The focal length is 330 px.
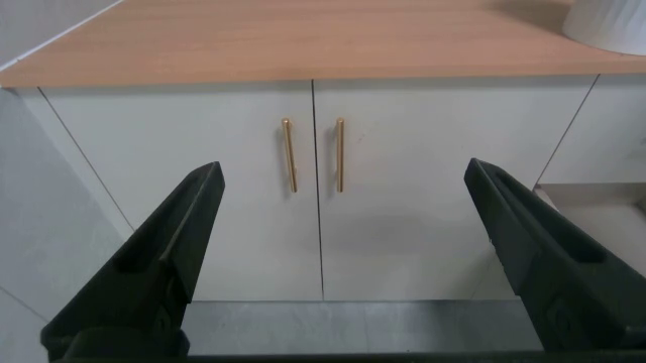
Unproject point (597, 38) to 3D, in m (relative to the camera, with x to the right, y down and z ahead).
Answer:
(0.357, -0.191, 0.419)

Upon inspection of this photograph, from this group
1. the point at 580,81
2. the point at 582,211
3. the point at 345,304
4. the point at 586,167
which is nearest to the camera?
the point at 580,81

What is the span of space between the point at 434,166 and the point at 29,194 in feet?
2.036

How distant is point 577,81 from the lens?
0.426 m

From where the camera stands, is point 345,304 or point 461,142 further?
point 345,304

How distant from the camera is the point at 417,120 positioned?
0.467 meters

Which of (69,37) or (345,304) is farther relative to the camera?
(345,304)

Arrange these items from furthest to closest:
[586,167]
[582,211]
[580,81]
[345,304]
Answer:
[345,304] > [582,211] > [586,167] > [580,81]

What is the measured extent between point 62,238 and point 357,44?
0.567 m

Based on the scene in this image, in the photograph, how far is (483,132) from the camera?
19.02 inches

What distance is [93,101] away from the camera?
1.486 feet

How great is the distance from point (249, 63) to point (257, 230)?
0.341m

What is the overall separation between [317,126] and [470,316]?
2.642 feet

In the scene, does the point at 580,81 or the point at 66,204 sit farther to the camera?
the point at 66,204

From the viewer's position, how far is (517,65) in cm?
39.9

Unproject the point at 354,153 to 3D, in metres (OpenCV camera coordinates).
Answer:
(0.052, -0.050, 0.512)

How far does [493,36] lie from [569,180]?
28.6 centimetres

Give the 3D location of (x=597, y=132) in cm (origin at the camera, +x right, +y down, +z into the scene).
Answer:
(41.3, -8.0, 48.6)

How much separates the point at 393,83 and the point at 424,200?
246 mm

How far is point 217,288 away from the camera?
84.2cm

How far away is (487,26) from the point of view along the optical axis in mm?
508

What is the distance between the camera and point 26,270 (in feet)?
1.594

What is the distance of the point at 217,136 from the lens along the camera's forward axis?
0.490m
